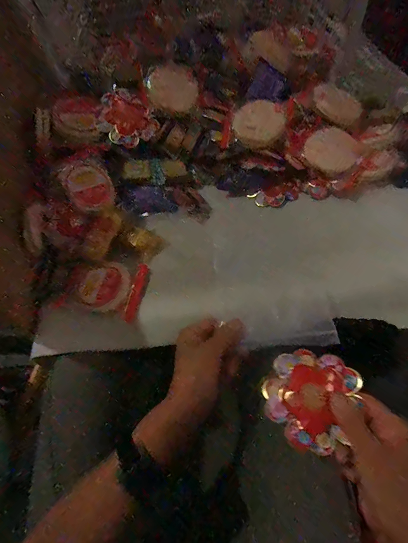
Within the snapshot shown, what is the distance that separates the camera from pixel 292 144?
18.63 inches

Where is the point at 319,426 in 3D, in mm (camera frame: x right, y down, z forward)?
(115, 154, 297)

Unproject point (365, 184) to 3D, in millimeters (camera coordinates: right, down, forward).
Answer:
(241, -131, 448)

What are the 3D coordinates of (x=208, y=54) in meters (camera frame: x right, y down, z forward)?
(0.007, -0.347, 0.478)

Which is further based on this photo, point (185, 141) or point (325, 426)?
point (185, 141)

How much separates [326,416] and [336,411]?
0.038 feet

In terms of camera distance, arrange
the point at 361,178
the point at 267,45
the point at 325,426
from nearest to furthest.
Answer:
1. the point at 325,426
2. the point at 361,178
3. the point at 267,45

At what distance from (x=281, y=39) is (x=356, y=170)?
259mm

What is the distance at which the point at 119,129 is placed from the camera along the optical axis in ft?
1.52

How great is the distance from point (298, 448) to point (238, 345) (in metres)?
0.12

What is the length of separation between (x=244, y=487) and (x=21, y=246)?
381mm

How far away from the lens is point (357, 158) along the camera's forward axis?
44.7cm

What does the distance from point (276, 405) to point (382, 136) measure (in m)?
0.41

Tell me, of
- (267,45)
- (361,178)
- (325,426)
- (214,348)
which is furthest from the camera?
(267,45)

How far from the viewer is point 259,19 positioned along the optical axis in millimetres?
480

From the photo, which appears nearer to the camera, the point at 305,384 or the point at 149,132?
the point at 305,384

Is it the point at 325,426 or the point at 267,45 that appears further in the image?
the point at 267,45

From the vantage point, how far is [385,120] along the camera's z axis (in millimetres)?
458

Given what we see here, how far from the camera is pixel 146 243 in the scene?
1.484ft

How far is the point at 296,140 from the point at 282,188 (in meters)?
0.08

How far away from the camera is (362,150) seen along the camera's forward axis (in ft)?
1.47

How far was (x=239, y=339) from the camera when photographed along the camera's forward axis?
36.4 cm

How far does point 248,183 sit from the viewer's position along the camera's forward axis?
0.48m
